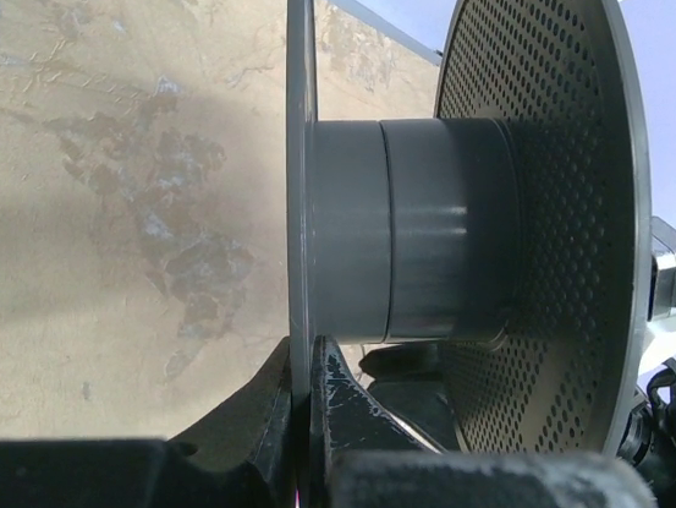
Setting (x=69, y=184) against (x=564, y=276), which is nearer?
(x=564, y=276)

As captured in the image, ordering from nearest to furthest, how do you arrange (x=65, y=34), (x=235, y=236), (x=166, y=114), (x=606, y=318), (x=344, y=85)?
1. (x=606, y=318)
2. (x=65, y=34)
3. (x=166, y=114)
4. (x=235, y=236)
5. (x=344, y=85)

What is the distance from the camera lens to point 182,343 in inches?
13.66

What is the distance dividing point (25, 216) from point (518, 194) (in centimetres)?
25.0

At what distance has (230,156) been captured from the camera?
0.404 m

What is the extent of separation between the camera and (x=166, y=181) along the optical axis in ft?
1.156

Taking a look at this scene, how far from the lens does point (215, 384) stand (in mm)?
365

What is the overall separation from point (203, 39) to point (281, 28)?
10.4 cm

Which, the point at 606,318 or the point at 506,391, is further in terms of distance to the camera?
the point at 506,391

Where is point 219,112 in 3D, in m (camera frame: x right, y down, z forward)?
(-0.091, -0.108, 0.400)

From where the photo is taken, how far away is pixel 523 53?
0.502 ft

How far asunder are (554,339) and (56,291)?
25.6cm

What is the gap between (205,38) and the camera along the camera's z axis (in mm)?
399

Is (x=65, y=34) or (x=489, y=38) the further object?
(x=65, y=34)

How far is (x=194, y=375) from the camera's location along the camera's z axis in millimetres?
351

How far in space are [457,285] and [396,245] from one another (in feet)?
0.077

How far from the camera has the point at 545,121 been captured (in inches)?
5.58

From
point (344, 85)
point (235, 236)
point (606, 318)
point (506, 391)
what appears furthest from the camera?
point (344, 85)

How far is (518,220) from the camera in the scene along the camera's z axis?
159 mm

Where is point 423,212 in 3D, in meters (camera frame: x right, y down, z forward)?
(0.025, -0.012, 0.157)

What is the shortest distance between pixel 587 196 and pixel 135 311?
0.901 ft

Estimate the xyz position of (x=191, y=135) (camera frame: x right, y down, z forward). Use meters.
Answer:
(-0.105, -0.085, 0.375)

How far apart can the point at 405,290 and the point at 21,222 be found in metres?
0.220
